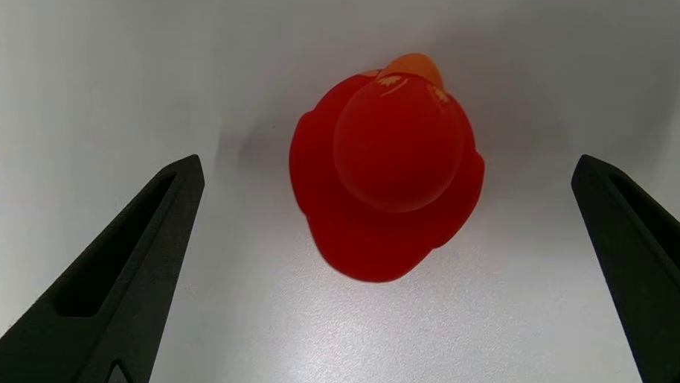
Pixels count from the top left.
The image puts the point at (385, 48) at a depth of 13.8 centimeters.
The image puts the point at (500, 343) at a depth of 15.0 centimeters.
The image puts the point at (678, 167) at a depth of 13.7 centimeters.
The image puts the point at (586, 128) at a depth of 13.8 centimeters.
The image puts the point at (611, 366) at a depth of 14.7 centimeters.
